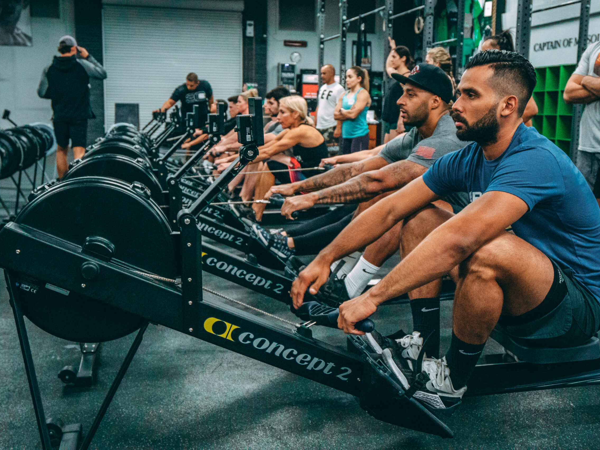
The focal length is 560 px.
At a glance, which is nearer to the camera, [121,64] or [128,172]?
[128,172]

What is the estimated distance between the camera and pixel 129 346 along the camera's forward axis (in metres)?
2.60

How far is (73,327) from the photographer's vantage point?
70.3 inches

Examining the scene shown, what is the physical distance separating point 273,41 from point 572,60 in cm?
772

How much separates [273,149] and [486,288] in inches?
129

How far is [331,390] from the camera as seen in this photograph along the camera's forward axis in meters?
2.16

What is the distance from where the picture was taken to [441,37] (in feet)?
40.6

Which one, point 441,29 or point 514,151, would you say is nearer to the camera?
point 514,151

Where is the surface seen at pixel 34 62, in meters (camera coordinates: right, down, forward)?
(-5.65, -3.46, 12.02)

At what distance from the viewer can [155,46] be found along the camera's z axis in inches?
501

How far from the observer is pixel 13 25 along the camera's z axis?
38.5 ft

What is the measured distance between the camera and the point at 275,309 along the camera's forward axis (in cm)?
318

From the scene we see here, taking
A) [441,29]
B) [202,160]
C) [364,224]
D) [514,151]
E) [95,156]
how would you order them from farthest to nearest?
[441,29], [202,160], [95,156], [364,224], [514,151]

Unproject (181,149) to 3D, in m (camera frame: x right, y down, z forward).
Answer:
(-2.02, -1.30, 9.63)

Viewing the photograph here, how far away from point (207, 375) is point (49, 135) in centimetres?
668

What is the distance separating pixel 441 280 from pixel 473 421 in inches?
19.6

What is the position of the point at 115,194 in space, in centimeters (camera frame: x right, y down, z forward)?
(-56, -9, 173)

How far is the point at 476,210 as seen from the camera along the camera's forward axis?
4.79ft

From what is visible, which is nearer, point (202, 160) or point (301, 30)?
point (202, 160)

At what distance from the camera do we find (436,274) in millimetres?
1475

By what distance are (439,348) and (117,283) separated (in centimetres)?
124

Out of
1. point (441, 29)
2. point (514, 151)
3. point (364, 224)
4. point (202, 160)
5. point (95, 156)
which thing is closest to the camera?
point (514, 151)

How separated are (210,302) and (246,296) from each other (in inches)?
69.2
